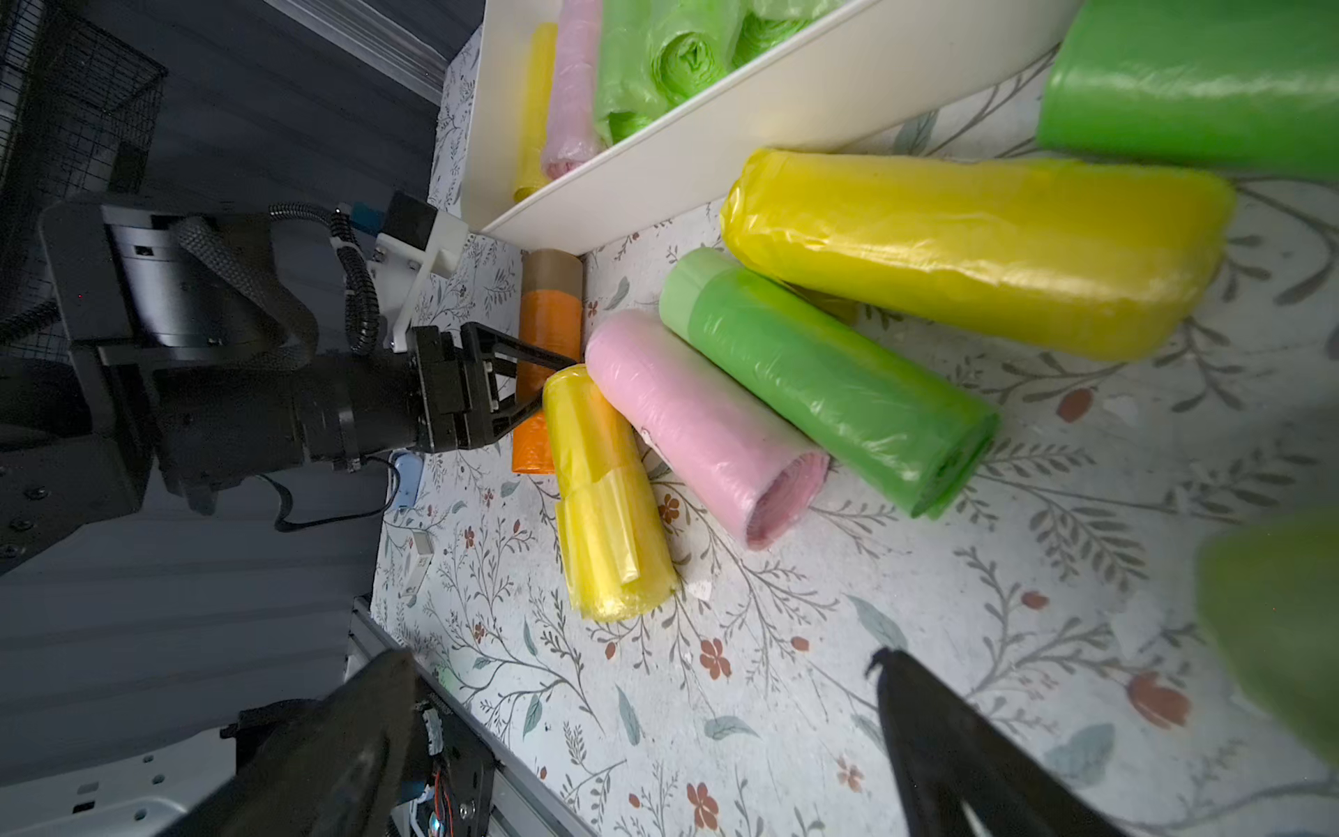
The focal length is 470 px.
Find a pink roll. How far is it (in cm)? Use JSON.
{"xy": [750, 466], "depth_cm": 18.1}
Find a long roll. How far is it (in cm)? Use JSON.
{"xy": [1057, 254], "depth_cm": 12.7}
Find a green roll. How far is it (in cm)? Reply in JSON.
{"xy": [909, 431], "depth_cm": 14.9}
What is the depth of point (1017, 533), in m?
0.159
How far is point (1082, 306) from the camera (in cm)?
12.5
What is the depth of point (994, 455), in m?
0.167
